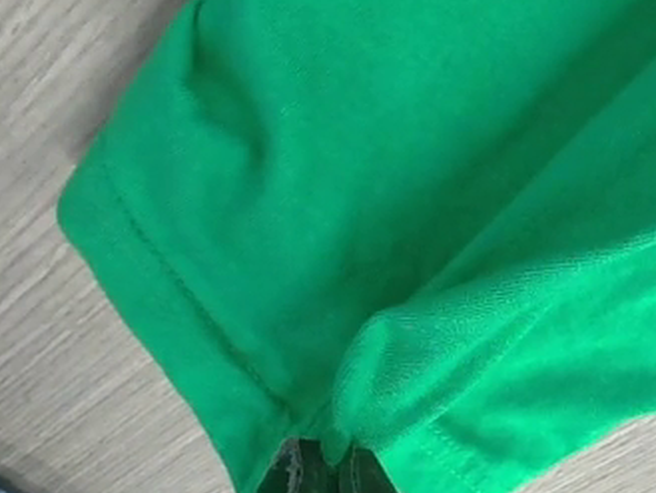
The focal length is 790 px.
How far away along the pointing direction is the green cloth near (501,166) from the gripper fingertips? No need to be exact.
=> The green cloth near (501,166) is 0.06 metres ahead.
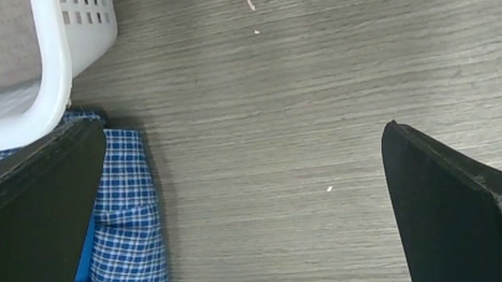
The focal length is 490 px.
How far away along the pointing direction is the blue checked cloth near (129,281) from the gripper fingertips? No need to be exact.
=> The blue checked cloth near (129,281) is 0.01 metres ahead.
